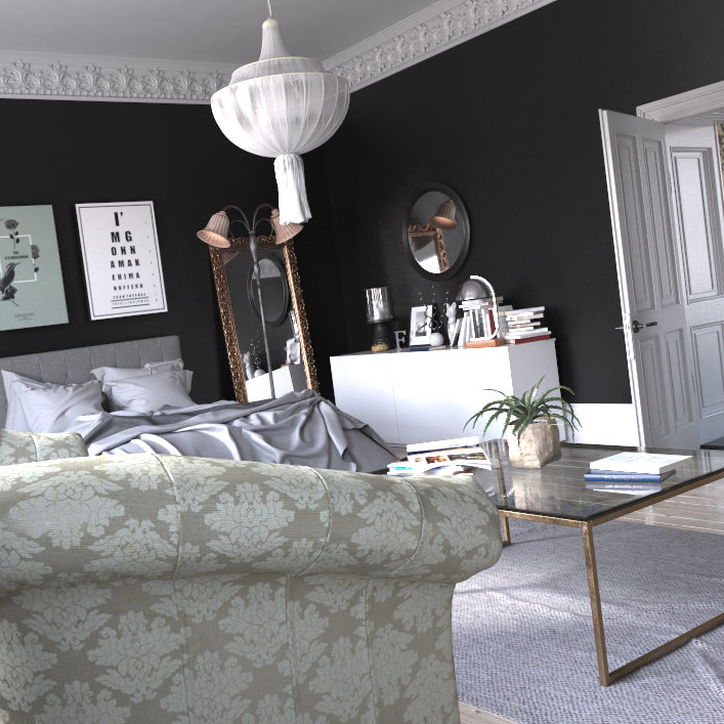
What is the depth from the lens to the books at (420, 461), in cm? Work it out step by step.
Opposite edges: (388, 468), (449, 457)
True size across the line of sight: about 26.8 cm
Size in the image = sqrt((449 - 388)^2 + (468 - 457)^2) = 62 px
Focal length: about 910 px
Depth = focal length * true size / size in the image = 910 * 26.8 / 62 = 393.4 cm
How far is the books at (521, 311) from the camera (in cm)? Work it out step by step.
Opposite edges: (498, 311), (544, 311)
True size across the line of sight: about 38.1 cm
Size in the image = 544 - 498 = 46 px
Depth = focal length * true size / size in the image = 910 * 38.1 / 46 = 753.7 cm
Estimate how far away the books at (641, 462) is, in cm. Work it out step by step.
Opposite edges: (590, 467), (692, 458)
True size across the line of sight: about 39.4 cm
Size in the image = sqrt((692 - 590)^2 + (467 - 458)^2) = 102 px
Depth = focal length * true size / size in the image = 910 * 39.4 / 102 = 351.5 cm
